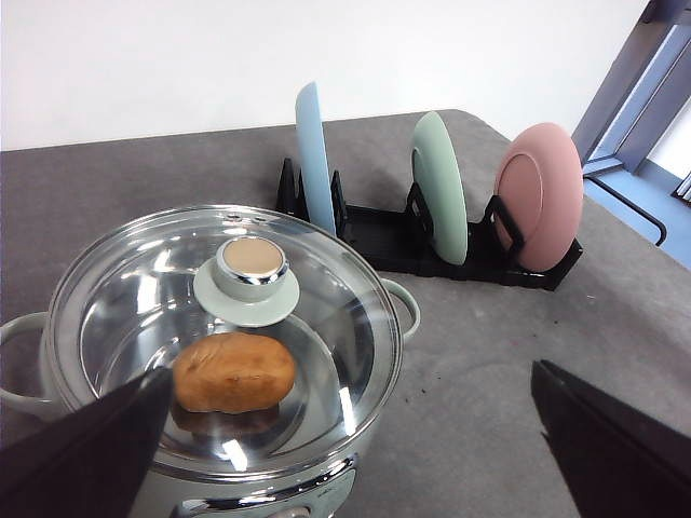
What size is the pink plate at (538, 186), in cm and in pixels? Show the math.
Actual size ≈ 17.4 cm
Opposite edges: (522, 132), (564, 256)
Apparent size = sqrt((564 - 522)^2 + (256 - 132)^2) = 131 px
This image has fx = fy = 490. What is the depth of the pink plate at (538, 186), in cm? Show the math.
Distance from the camera = focal length * actual size / apparent size = 490 * 17.4 / 131 = 65.1 cm
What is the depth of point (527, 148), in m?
0.641
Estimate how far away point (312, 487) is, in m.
0.297
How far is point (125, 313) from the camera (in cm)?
39.1
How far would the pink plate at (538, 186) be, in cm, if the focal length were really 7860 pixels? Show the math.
Distance from the camera = focal length * actual size / apparent size = 7860 * 17.4 / 131 = 1044.0 cm
